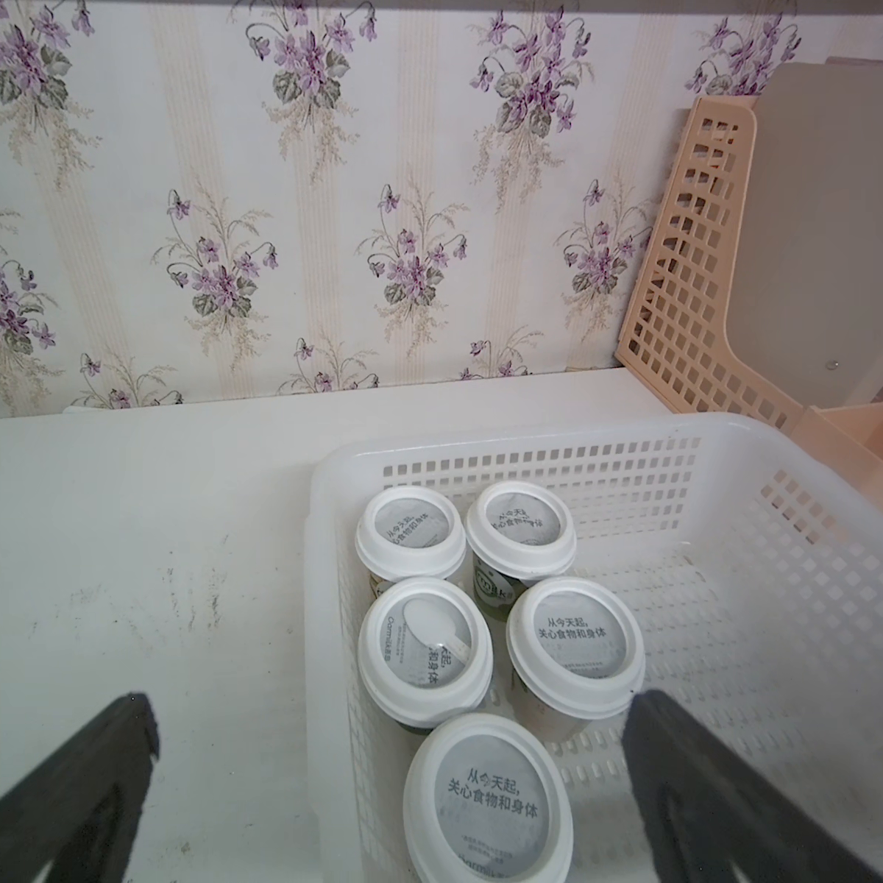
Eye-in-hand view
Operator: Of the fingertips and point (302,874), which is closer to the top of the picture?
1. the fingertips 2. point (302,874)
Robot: 1. the fingertips
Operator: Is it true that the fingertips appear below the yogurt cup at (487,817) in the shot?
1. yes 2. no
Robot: 2. no
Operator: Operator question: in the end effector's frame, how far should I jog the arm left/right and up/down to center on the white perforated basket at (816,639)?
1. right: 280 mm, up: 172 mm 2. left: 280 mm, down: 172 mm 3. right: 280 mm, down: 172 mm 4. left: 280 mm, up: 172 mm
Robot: 3. right: 280 mm, down: 172 mm
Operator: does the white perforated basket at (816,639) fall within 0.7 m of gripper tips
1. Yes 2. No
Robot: 1. Yes
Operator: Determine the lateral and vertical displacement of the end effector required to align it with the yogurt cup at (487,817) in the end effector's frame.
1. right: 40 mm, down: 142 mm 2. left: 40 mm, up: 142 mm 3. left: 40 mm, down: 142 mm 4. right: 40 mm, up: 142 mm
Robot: 1. right: 40 mm, down: 142 mm
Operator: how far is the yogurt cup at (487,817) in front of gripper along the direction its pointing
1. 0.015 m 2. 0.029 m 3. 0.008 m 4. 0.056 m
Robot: 4. 0.056 m
